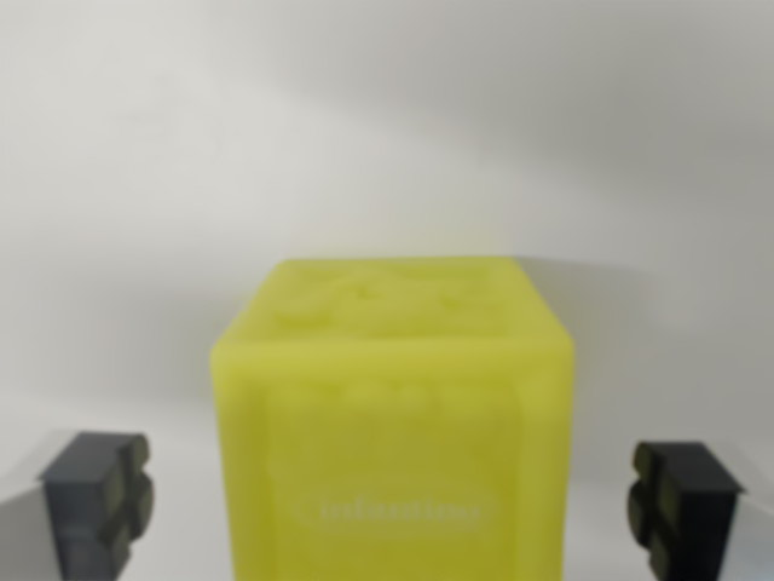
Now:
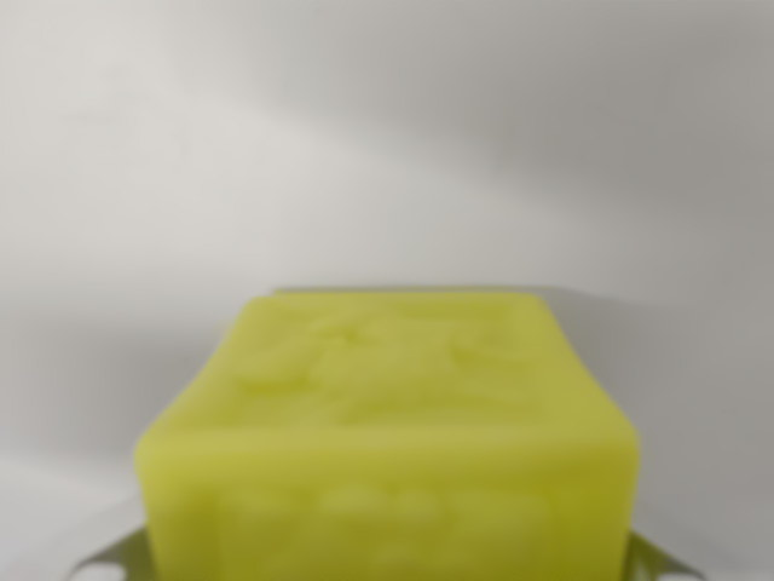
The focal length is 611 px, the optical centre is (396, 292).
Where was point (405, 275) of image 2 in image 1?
[401, 246]
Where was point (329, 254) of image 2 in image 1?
[338, 229]
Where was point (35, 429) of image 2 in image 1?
[89, 378]
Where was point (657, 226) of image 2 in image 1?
[610, 205]
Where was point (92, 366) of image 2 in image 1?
[138, 324]
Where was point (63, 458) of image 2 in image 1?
[112, 404]
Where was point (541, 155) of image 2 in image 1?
[513, 146]
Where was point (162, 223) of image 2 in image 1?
[199, 203]
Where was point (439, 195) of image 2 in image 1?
[429, 179]
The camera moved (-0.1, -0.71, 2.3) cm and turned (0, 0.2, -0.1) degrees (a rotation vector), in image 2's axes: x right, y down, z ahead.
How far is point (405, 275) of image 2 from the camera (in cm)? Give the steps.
Same point in image 1: (401, 246)
Lens distortion: small
With the camera's turn undone = (401, 246) rotated by (0, -0.2, 0.1) degrees = (399, 246)
Parallax in y = 246 − 275 = -29 px
Pixels from centre = 246 − 292 = -46 px
Depth = (focal length × move down − pixels from centre × move ahead) / parallax = (611 × (-0.71) − (-46) × 2.3) / (-29) = (-433.81 − (-105.8)) / (-29) = -328.01 / (-29) = 11.3 cm
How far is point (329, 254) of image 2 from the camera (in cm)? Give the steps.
Same point in image 1: (338, 229)
Lens distortion: small
With the camera's turn undone = (338, 229) rotated by (0, -0.2, 0.1) degrees = (336, 229)
Parallax in y = 229 − 254 = -25 px
Pixels from centre = 229 − 292 = -63 px
Depth = (focal length × move down − pixels from centre × move ahead) / parallax = (611 × (-0.71) − (-63) × 2.3) / (-25) = (-433.81 − (-144.9)) / (-25) = -288.91 / (-25) = 11.6 cm
